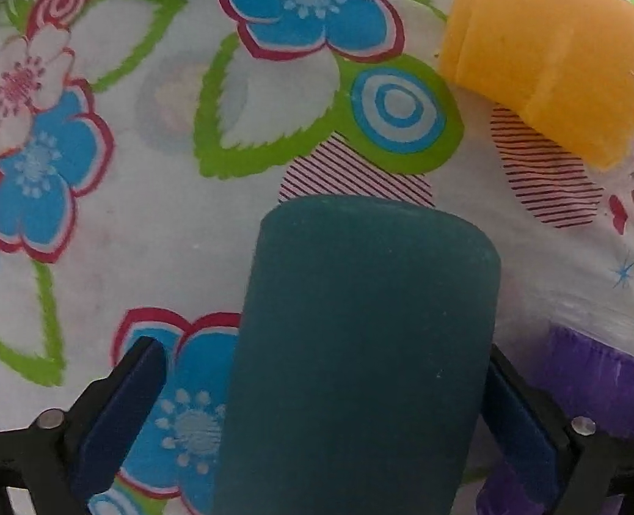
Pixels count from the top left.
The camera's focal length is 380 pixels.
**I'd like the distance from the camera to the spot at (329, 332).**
3 inches

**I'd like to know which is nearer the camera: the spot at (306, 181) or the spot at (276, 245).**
the spot at (276, 245)

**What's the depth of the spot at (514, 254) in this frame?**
5 inches

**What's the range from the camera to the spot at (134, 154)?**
5 inches

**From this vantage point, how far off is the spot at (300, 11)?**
5 inches

